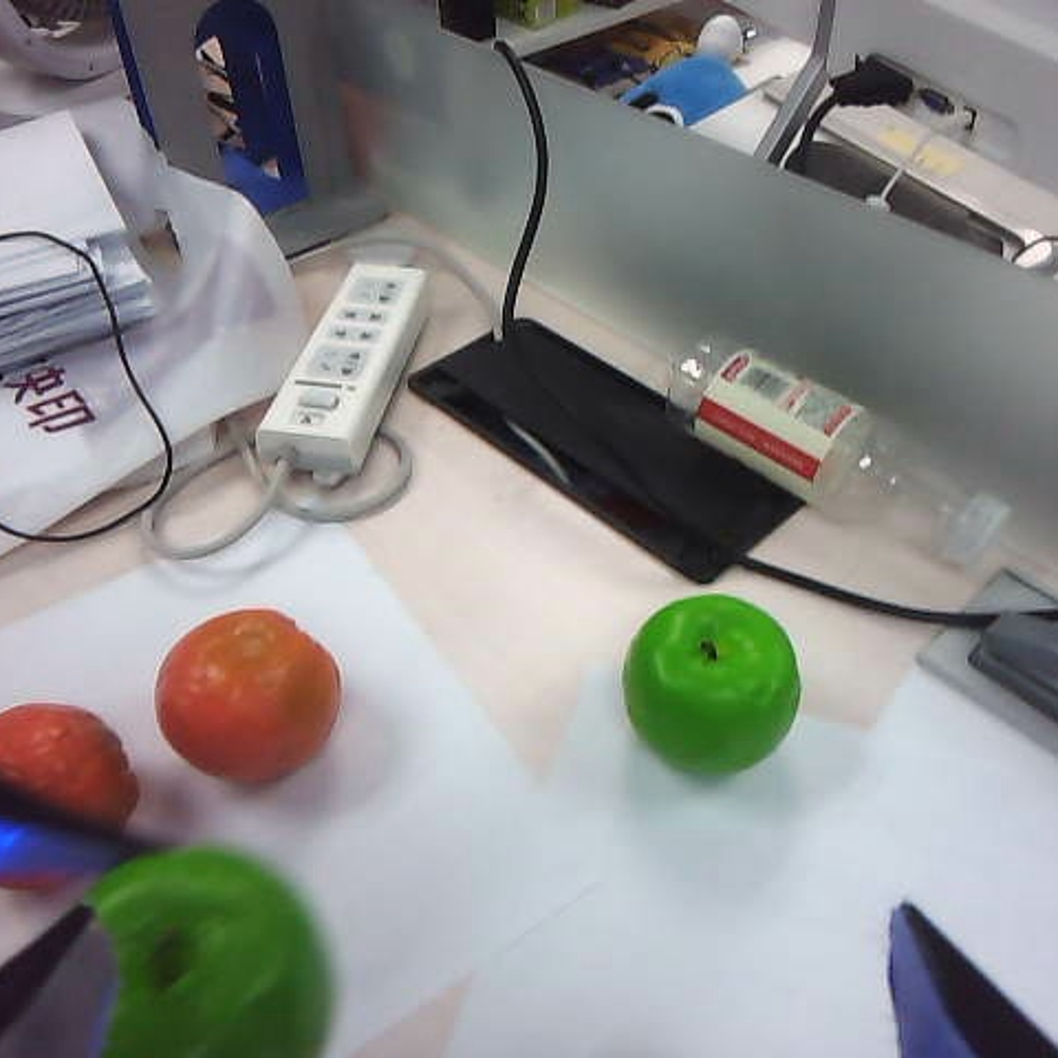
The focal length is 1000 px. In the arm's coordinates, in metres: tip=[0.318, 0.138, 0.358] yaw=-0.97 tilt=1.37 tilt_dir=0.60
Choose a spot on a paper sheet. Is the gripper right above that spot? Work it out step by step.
Paper sheet: at (417, 849)
Where the gripper would land: below the image
Error right in the image ≈ -0.069 m
Error up in the image ≈ 0.183 m
Image right, in the arm's axes = (cos(yaw), sin(yaw)) = (cos(-0.97), sin(-0.97)) = (0.565, -0.825)
Image up, in the arm's axes = (-sin(yaw), cos(yaw)) = (0.825, 0.565)
Move = error right · image right + error up · image up = -0.069 · (0.565, -0.825) + 0.183 · (0.825, 0.565) = (0.112, 0.160) m
Goal = tip + move = (0.318, 0.138) + (0.112, 0.160) = (0.430, 0.298) m
Length of the move = √(0.112² + 0.160²) = 0.195 m
Lined up (within 0.02 m)? 0.195 ≥ 0.02, so no
